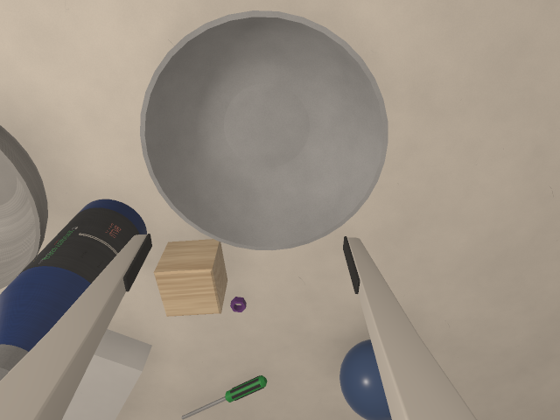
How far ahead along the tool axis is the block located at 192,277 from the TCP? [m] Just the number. 0.105
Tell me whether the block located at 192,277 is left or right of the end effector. left
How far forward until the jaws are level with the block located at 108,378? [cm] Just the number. 12.1
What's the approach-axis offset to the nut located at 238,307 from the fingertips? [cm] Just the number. 14.8
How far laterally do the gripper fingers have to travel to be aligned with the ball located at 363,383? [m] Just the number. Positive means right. 0.086
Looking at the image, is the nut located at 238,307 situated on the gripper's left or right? left
